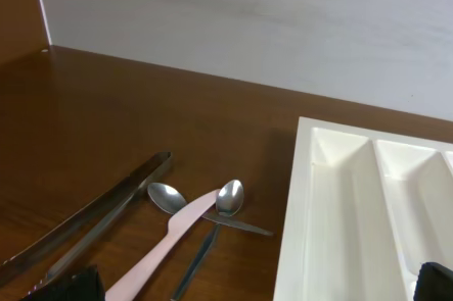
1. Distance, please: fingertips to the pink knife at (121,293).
Around 19.8cm, I'd say.
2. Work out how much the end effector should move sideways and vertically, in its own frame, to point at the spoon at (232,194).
It's 2.9cm left and 9.9cm down in the gripper's frame.
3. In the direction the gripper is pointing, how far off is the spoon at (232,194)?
Something like 21.3cm.
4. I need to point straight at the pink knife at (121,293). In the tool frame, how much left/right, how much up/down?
Move the gripper 10.6cm left and 12.5cm down.
